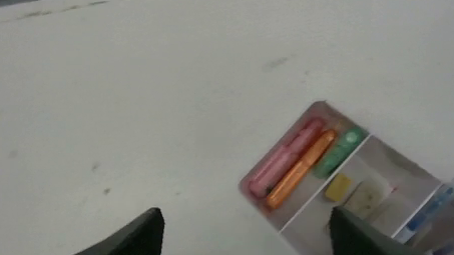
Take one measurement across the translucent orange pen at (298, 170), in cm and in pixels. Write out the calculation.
True size ≈ 7.4 cm
Endpoints: (269, 206), (333, 129)
Size in pixels = √((333 − 269)² + (206 − 129)²) = 100 px
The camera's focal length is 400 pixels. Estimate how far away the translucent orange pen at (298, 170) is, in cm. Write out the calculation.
Depth = focal length × true size / size in pixels = 400 × 7.4 / 100 = 29.6 cm
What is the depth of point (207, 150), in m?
0.371
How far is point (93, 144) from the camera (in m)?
0.386
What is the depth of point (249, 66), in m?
0.375
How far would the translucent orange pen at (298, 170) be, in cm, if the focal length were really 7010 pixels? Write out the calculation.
Depth = focal length × true size / size in pixels = 7010 × 7.4 / 100 = 518.7 cm
